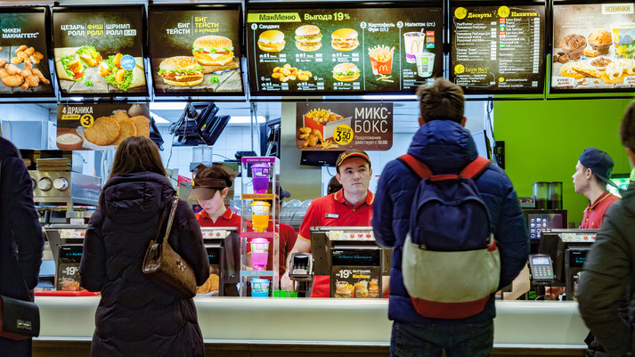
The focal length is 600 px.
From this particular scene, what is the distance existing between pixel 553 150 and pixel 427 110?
203 inches

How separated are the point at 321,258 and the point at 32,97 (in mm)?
3054

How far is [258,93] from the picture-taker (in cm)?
461

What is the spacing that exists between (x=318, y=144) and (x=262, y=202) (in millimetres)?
1764

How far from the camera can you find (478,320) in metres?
1.98

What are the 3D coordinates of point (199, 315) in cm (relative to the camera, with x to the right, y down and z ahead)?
(-57, 66, 287)

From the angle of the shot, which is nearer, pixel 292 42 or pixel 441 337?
pixel 441 337

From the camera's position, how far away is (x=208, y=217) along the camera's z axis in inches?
194

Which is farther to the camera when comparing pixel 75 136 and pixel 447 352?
pixel 75 136

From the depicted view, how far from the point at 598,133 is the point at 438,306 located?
17.7 ft

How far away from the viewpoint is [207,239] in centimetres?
316

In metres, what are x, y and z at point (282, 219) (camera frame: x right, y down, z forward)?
(-0.39, 0.46, 6.68)

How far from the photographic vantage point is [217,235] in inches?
125

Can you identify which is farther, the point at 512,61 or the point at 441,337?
the point at 512,61

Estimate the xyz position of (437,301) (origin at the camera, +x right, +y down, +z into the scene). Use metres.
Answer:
(0.38, 0.39, 1.90)

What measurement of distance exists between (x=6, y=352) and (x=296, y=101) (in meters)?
2.97

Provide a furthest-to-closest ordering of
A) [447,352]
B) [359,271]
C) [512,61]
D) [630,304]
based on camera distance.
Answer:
1. [512,61]
2. [359,271]
3. [447,352]
4. [630,304]

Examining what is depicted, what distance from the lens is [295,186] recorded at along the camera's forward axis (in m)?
7.19

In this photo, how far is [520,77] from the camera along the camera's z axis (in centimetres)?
451

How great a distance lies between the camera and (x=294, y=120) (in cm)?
715

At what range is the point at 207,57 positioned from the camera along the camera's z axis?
4577 millimetres

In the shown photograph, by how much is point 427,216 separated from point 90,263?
132cm

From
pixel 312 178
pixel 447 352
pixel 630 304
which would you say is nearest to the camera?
pixel 630 304
